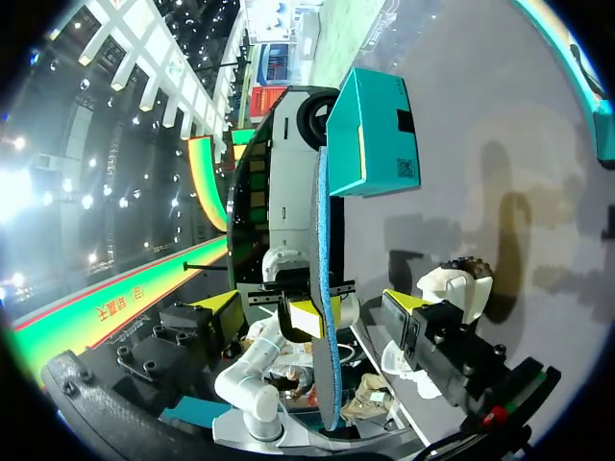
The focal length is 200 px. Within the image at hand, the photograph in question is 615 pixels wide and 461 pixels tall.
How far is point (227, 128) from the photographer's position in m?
6.397

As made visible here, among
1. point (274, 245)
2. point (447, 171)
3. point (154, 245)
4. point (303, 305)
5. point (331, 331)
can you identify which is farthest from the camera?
point (154, 245)

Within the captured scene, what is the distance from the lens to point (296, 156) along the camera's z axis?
265.5cm

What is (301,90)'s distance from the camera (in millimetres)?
2661

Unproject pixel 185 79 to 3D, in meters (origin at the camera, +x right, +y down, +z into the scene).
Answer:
(-4.536, -5.114, 4.940)

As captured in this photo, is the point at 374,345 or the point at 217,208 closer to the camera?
the point at 374,345

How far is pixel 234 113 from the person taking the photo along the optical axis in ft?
20.925

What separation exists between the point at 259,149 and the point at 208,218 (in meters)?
4.915

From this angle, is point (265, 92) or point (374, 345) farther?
point (265, 92)

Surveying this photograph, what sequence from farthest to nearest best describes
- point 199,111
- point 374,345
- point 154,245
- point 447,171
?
point 199,111 > point 154,245 > point 374,345 > point 447,171

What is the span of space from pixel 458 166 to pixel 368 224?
1.527 ft

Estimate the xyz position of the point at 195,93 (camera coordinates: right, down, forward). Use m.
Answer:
(-4.380, -4.804, 5.638)

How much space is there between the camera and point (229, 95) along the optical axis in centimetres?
623.3

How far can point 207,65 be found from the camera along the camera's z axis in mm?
5398

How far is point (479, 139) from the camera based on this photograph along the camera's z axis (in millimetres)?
225

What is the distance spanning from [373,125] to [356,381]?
2341 millimetres

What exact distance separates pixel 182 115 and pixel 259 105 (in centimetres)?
289.9

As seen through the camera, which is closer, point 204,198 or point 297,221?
point 297,221

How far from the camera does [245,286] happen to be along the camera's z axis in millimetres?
2714

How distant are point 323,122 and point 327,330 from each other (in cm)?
297.8

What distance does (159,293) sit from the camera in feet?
15.371

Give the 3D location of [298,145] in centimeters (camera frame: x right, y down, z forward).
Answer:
(-18.6, -103.6, 265.6)

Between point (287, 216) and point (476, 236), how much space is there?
247.7cm
